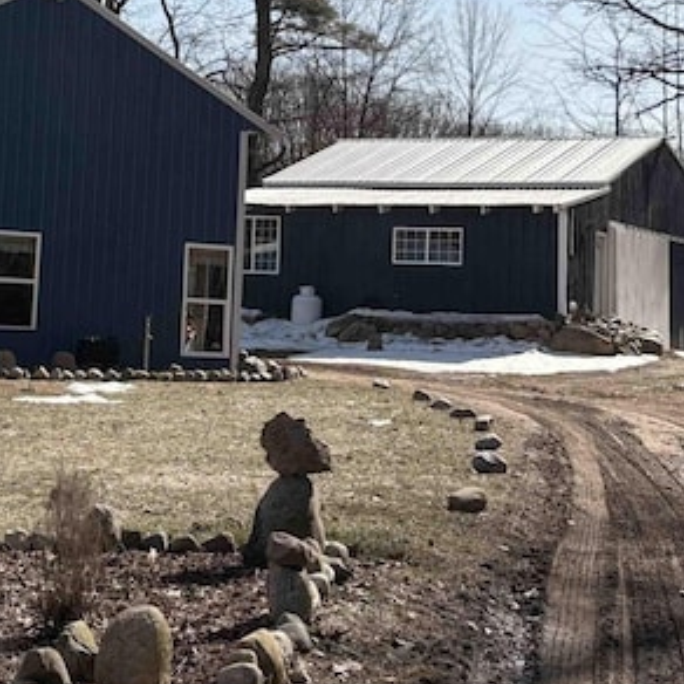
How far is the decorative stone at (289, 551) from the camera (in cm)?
637.5
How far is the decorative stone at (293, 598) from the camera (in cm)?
619.1
